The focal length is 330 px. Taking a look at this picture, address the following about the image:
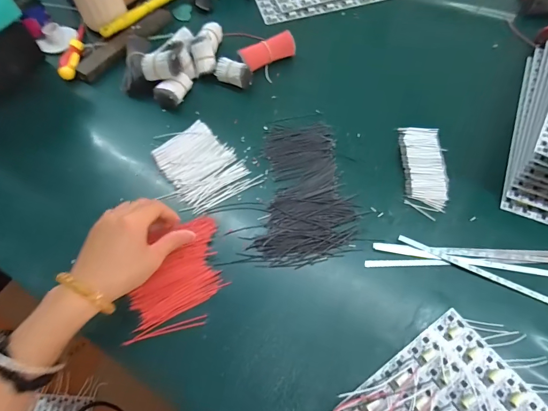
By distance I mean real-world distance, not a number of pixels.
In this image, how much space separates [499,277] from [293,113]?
0.321 metres

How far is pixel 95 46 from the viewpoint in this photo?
1.757 feet

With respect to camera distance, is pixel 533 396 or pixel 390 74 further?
pixel 390 74

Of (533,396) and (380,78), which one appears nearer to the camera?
(533,396)

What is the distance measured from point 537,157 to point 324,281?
0.269 meters

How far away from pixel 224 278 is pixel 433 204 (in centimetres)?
25.7

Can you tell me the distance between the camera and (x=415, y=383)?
0.299 metres

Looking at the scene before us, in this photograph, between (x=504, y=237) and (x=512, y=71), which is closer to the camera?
(x=504, y=237)

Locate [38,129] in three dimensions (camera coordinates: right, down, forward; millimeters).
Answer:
(-345, -111, 482)

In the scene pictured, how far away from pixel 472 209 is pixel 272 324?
0.266 meters

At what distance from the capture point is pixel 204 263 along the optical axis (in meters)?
0.367

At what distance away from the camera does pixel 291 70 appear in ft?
1.716

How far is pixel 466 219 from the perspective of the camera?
0.383 m

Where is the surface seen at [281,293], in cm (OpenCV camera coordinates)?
(0.8, 9.3, 34.9)

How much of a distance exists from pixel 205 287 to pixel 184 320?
39mm

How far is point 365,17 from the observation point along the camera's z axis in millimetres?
576

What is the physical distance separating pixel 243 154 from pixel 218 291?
0.183 meters

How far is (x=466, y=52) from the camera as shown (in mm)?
527

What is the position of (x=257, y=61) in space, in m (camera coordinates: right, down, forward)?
(-0.026, -0.219, 0.504)

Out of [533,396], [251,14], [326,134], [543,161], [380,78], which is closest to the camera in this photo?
[533,396]

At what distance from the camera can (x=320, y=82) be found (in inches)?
19.83

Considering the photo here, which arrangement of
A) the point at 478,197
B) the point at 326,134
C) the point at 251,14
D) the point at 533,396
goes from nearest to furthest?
the point at 533,396 → the point at 478,197 → the point at 326,134 → the point at 251,14

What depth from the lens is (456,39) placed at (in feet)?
1.766
